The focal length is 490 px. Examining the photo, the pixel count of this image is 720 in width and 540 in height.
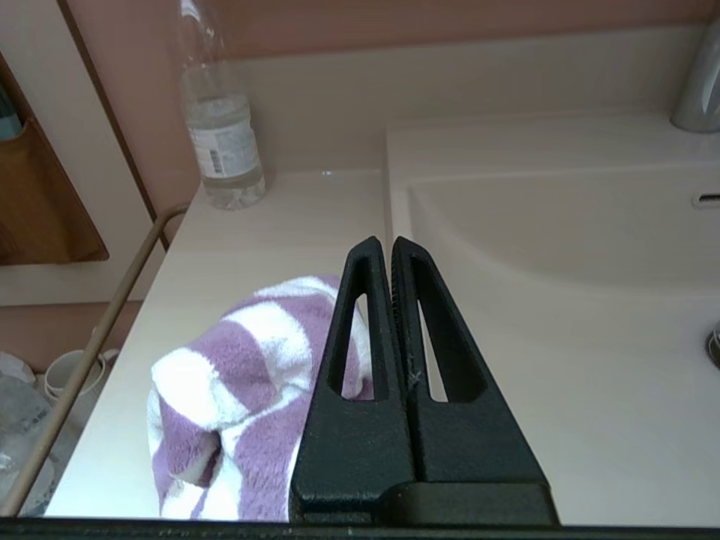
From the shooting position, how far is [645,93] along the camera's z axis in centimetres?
51.9

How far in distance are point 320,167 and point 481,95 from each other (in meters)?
0.196

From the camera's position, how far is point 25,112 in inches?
20.37

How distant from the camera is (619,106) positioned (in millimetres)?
526

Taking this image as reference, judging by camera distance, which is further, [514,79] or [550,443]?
[514,79]

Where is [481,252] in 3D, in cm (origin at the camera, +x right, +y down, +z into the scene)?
(11.9, -1.7, 48.2)

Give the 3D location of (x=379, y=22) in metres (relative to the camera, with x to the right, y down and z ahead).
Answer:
(0.020, -0.252, 0.497)

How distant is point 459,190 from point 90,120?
0.408m

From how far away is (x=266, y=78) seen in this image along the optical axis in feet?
1.699

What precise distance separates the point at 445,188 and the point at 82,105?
397 millimetres

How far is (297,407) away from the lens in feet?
0.763

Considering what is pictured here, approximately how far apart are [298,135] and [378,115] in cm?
9.4

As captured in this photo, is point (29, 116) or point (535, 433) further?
point (29, 116)

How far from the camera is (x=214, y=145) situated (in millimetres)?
484

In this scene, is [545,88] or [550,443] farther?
[545,88]

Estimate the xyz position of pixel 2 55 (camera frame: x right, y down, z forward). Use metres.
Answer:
(-0.361, -0.217, 0.477)

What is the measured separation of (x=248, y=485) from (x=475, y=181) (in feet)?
1.130

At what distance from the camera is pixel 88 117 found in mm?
525

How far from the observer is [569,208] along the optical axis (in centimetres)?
45.8

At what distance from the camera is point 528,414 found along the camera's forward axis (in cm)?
35.6

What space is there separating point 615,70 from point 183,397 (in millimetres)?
525
